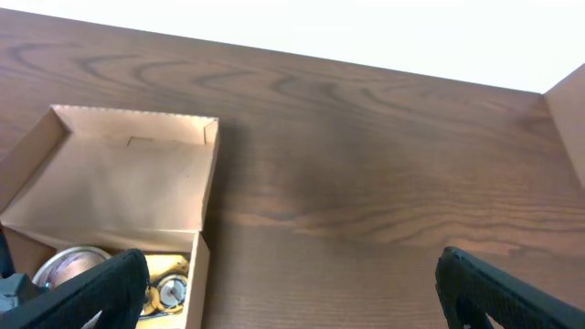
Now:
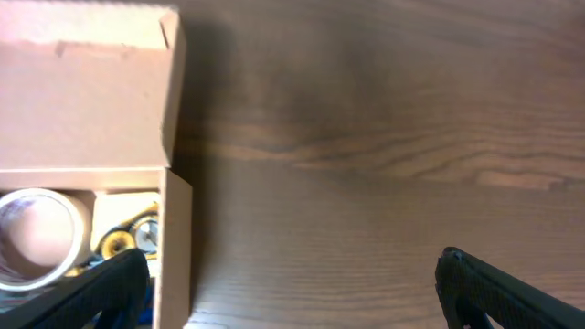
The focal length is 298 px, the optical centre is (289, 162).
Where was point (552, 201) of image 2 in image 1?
[514, 265]
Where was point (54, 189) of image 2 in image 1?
[102, 248]
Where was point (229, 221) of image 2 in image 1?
[240, 277]
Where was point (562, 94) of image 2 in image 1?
[508, 177]
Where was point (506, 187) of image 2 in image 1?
[473, 252]
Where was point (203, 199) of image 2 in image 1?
[219, 258]
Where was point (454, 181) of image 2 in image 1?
[428, 246]
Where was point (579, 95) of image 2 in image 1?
[521, 178]
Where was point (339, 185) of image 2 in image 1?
[331, 248]
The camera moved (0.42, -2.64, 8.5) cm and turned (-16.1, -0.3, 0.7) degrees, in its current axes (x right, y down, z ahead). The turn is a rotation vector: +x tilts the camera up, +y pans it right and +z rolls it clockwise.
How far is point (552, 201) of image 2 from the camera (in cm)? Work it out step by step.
In image 1: (514, 265)
Lens distortion: small
Corrected for the turn = (514, 265) rotated by (16.1, 0.3, -0.7) degrees = (505, 175)
Disparity in x = 505 - 552 = -47 px
Pixels from centre = 505 - 289 = 216 px
Depth = (focal length * move right - pixels from centre * move ahead) / disparity = (298 * 0.42 - 216 * 8.5) / (-47) = (125.16 - 1836) / (-47) = -1710.84 / (-47) = 36.4 cm
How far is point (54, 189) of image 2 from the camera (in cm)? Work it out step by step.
In image 1: (102, 248)
Lens distortion: small
Corrected for the turn = (102, 248) rotated by (16.1, 0.3, -0.7) degrees = (112, 164)
Disparity in x = 112 - 54 = 58 px
Pixels from centre = 112 - 289 = -177 px
Depth = (focal length * move right - pixels from centre * move ahead) / disparity = (298 * 0.42 - (-177) * 8.5) / 58 = (125.16 - (-1504.5)) / 58 = 1629.66 / 58 = 28.1 cm
